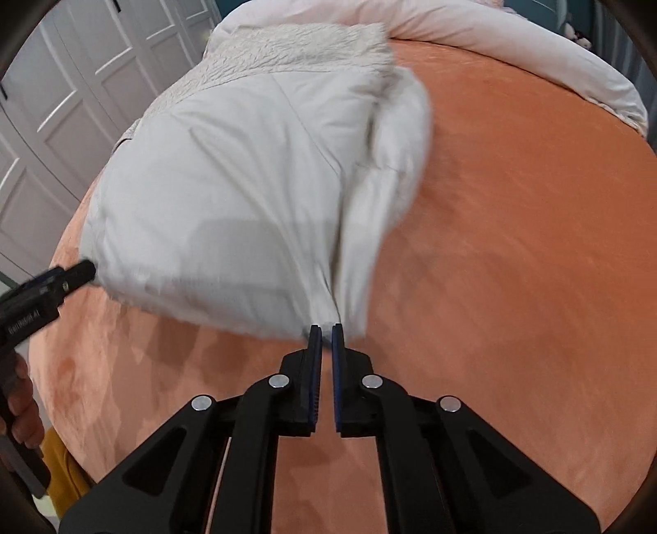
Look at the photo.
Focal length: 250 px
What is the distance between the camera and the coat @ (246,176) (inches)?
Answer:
4.4 in
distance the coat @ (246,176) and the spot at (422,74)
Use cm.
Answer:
40.7 cm
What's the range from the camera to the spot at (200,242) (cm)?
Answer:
10.4 cm
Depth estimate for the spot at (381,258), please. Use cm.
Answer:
18.5 cm
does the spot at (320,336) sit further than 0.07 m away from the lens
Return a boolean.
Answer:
true
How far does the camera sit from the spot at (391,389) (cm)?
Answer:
7.3 cm
